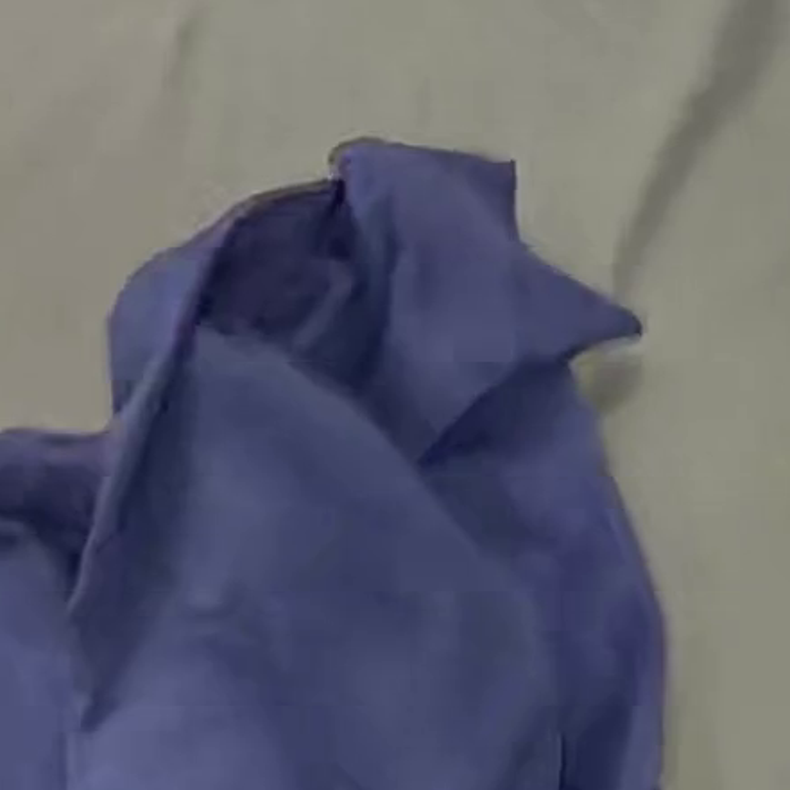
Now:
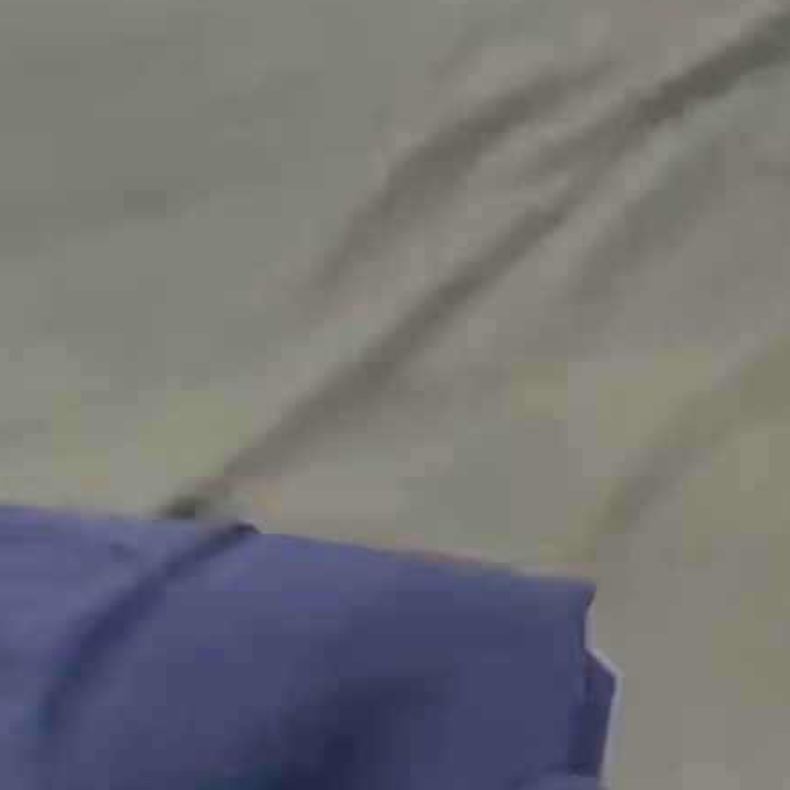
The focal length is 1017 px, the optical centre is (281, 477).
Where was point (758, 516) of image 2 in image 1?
out of view
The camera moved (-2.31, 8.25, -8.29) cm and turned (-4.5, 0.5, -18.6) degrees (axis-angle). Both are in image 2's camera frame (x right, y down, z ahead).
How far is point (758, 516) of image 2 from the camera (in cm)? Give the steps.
Match in image 1: out of view, so can't triangulate
Depth ≈ 28.7 cm
